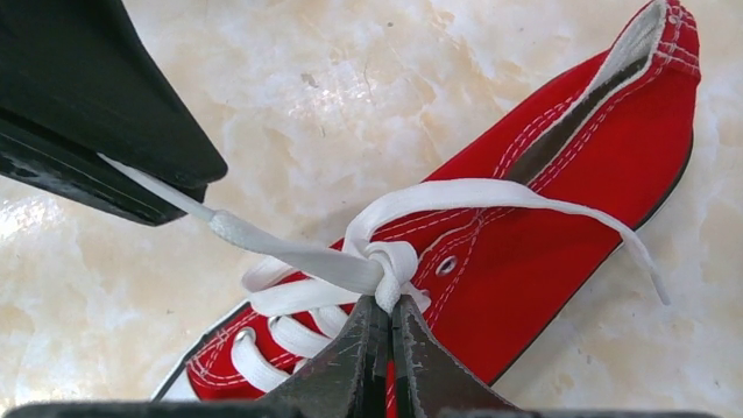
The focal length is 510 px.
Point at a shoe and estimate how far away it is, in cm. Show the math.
Location: (586, 151)
Endpoints: (187, 354), (691, 141)
Size in the image = sqrt((691 - 187)^2 + (354 - 141)^2) = 547 px
True size: about 19.6 cm
Depth = focal length * true size / size in the image = 510 * 19.6 / 547 = 18.3 cm
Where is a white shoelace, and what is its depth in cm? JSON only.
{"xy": [370, 268], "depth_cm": 14.1}
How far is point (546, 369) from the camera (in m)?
0.206
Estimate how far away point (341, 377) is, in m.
0.085
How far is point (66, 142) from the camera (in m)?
0.076
